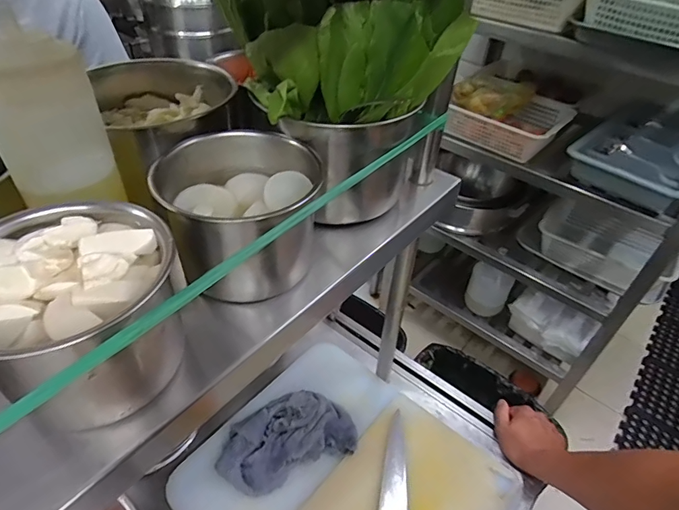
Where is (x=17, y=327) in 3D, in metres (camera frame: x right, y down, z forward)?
(-0.159, 0.036, 0.214)

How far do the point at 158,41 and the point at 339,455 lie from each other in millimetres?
1959

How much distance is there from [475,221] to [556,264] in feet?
0.99

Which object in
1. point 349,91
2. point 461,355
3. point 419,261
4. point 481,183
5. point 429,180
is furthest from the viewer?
point 419,261

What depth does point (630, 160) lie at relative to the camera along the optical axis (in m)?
1.12

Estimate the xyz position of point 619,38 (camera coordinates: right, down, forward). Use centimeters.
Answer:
(57.0, -44.0, 88.1)

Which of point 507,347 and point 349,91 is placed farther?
point 507,347

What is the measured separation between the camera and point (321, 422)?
0.65 m

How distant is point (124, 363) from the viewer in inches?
10.29

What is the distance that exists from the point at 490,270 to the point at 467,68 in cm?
79.6

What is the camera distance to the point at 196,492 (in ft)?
1.90

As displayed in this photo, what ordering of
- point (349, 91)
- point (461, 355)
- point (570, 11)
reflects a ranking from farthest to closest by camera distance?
point (461, 355) > point (570, 11) > point (349, 91)

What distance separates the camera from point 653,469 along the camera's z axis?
0.42 meters

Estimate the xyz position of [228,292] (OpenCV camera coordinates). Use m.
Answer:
(-0.087, 0.029, 0.339)

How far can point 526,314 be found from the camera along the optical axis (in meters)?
1.58

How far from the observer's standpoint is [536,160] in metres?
1.20

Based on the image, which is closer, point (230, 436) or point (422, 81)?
point (422, 81)

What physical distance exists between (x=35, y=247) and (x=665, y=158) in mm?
1442

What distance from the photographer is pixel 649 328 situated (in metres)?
2.04

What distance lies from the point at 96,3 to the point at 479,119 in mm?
980

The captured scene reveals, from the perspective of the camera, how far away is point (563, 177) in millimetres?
1182

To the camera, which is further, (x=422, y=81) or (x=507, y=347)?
(x=507, y=347)

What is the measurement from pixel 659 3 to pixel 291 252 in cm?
90.7
